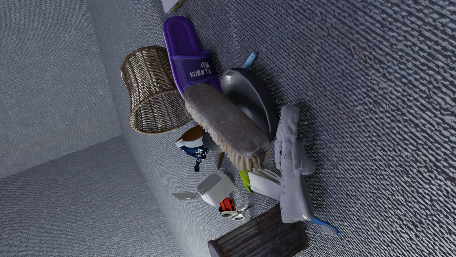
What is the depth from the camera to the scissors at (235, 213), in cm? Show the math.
Edges: (219, 214), (253, 206)
Physical size across the view ≈ 10.6 cm
Size in the image = √((253 − 219)² + (214 − 206)²) = 35 px
Focal length ≈ 330 px
Depth = focal length × physical size ÷ size in the image = 330 × 10.6 ÷ 35 = 99.9 cm
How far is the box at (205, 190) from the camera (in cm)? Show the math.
Edges: (178, 199), (227, 175)
Physical size across the view ≈ 17.1 cm
Size in the image = √((227 − 178)² + (199 − 175)²) = 55 px
Depth = focal length × physical size ÷ size in the image = 330 × 17.1 ÷ 55 = 102.6 cm
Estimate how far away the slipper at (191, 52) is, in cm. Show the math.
Edges: (166, 19), (220, 90)
Physical size across the view ≈ 22.4 cm
Size in the image = √((220 − 166)² + (90 − 19)²) = 89 px
Depth = focal length × physical size ÷ size in the image = 330 × 22.4 ÷ 89 = 83.1 cm
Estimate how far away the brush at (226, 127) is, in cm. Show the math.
Edges: (186, 87), (265, 166)
Physical size across the view ≈ 23.4 cm
Size in the image = √((265 − 186)² + (166 − 87)²) = 112 px
Depth = focal length × physical size ÷ size in the image = 330 × 23.4 ÷ 112 = 68.9 cm
